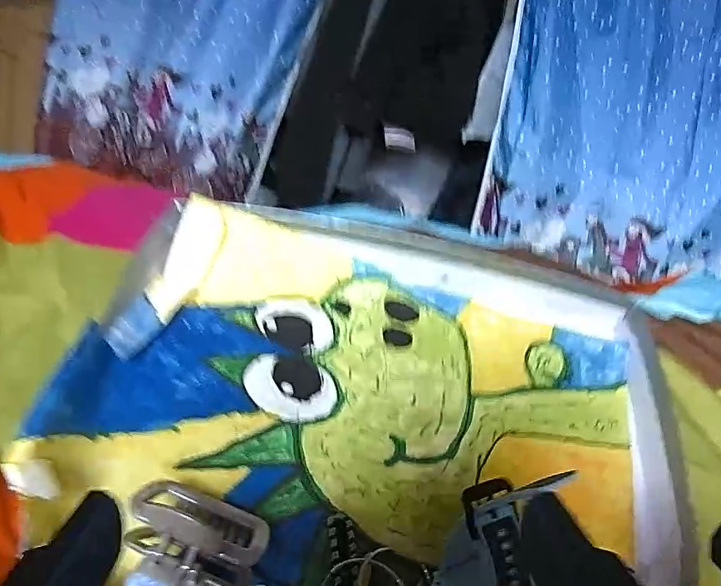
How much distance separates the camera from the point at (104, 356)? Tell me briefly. 25.2 cm, roughly.
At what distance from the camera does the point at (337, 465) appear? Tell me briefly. Roughly 25.9 cm.
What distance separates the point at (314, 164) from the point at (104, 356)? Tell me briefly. They're about 86.4 cm apart.
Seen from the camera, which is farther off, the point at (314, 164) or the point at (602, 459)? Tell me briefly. The point at (314, 164) sits farther back.
